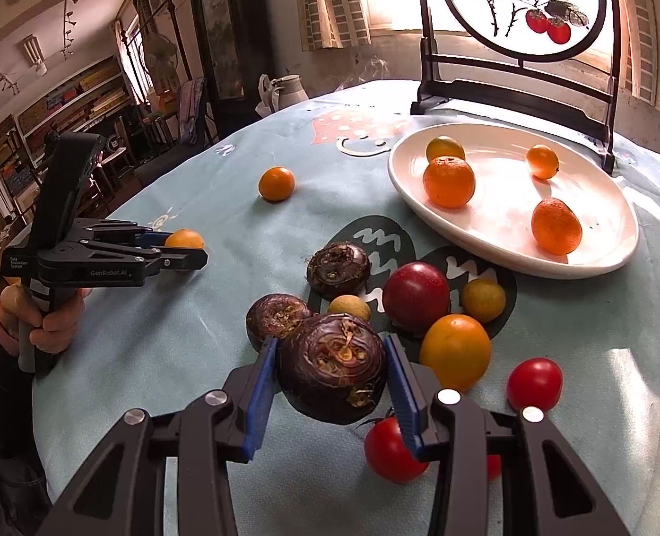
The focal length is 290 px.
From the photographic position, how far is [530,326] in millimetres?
146

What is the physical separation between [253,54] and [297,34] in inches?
10.21

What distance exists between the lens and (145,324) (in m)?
0.201

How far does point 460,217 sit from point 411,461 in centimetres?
18.6

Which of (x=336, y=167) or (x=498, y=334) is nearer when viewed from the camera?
(x=498, y=334)

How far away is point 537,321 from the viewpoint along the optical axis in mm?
146

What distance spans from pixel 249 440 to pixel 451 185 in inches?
8.44

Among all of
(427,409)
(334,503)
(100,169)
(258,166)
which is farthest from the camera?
(100,169)

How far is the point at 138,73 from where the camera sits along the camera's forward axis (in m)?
2.438

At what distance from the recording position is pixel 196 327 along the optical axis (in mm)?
192

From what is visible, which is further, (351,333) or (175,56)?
(175,56)

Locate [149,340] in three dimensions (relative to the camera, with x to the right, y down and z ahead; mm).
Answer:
(-140, 56, 189)

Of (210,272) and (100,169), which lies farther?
(100,169)

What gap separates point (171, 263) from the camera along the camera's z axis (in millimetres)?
205

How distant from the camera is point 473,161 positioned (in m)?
0.282

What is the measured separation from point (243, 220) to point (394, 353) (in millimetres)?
222

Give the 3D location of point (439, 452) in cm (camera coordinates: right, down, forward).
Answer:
(2.8, 4.7, 6.0)

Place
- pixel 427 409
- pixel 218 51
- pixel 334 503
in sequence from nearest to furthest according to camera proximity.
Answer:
pixel 427 409 < pixel 334 503 < pixel 218 51

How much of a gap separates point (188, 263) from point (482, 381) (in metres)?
0.228

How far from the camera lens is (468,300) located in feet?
0.510

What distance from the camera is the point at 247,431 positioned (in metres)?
0.065

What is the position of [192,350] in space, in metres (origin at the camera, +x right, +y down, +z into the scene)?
(-0.094, 0.057, 0.178)

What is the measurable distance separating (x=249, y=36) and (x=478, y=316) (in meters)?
1.655
